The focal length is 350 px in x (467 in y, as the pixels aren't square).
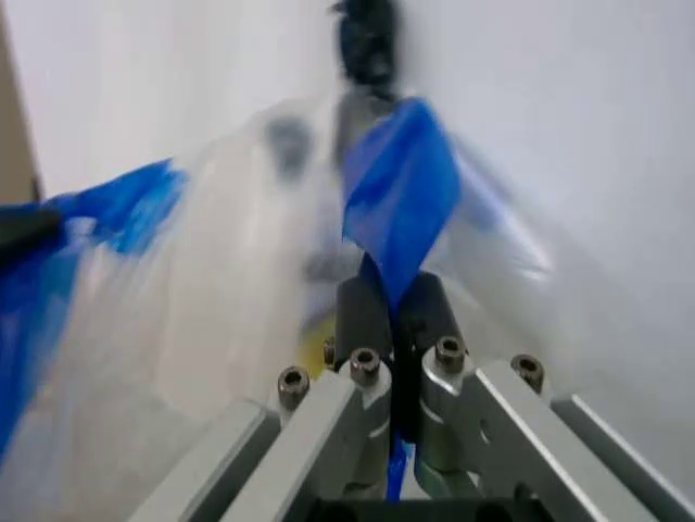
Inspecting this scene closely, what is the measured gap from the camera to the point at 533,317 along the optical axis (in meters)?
0.231

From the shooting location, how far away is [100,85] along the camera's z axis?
51.9 centimetres

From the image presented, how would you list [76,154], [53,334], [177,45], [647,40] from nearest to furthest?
[53,334], [647,40], [177,45], [76,154]

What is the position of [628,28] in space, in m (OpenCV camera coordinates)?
(0.174, -0.107, 0.211)

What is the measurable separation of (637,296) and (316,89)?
0.927 feet

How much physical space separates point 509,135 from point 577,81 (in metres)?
0.046

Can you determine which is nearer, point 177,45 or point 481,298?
point 481,298

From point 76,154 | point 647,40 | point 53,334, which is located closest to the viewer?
point 53,334

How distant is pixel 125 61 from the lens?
1.564 feet

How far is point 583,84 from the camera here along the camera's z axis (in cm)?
22.7

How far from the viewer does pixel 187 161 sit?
1.480 feet

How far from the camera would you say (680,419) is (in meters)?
0.234

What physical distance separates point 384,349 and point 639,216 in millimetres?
226

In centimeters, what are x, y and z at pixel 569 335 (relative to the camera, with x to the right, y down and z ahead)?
(16.8, 4.0, 25.9)

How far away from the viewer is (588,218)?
9.43 inches

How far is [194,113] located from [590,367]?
1.461 feet

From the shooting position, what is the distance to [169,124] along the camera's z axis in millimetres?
454

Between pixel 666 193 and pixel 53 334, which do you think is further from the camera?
pixel 666 193

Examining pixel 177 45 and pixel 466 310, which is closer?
pixel 466 310

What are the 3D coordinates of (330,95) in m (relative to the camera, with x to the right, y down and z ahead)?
(-0.012, -0.118, 0.327)

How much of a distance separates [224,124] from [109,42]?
236 mm

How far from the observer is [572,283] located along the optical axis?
0.252m
